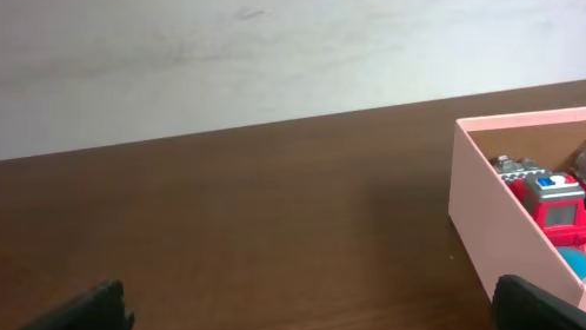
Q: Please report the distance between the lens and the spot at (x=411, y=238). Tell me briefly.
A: The spot at (x=411, y=238) sits 0.352 m from the camera.
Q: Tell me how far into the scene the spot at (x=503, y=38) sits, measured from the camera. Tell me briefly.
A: In camera coordinates, the spot at (x=503, y=38) has a depth of 0.566 m.
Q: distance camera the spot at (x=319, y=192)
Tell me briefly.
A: Relative to the camera, the spot at (x=319, y=192) sits at a depth of 0.436 m.
